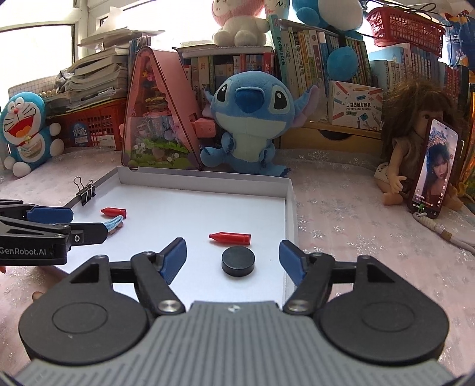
Compared with 7.7 cm, is the black puck wider?
=> no
Which way must the black binder clip at (86, 190) move to reach the doll, left or right?
=> right
In the frame, is the light blue hair clip at (114, 224) to the right or to the left of the doll?
=> left
If the black puck at (238, 261) marks the destination, how far should the doll at (416, 148) travel left/right, up/down and forward/back as the camera sees it?
=> left: 32.7 cm; down: 14.3 cm; back: 9.4 cm
